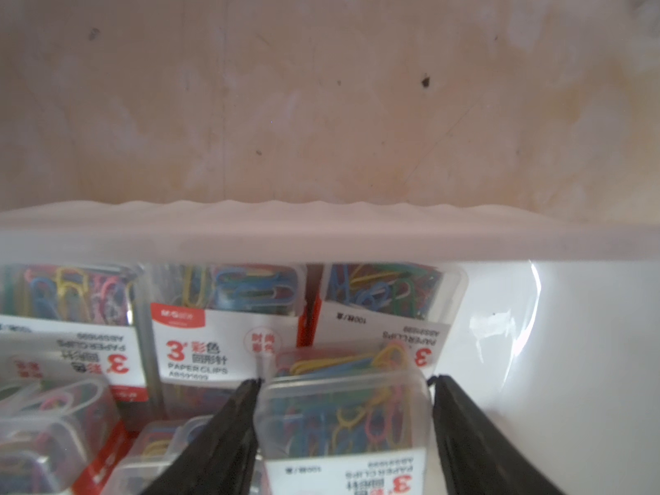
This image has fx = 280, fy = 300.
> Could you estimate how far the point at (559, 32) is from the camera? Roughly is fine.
9 cm
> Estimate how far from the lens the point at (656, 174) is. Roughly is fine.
11 cm
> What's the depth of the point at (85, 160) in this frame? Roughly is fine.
11 cm
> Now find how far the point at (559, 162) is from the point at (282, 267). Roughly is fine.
12 cm
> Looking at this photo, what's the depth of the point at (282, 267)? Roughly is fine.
9 cm
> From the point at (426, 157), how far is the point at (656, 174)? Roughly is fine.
10 cm
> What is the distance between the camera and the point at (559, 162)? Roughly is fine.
11 cm
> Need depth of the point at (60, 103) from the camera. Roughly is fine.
10 cm
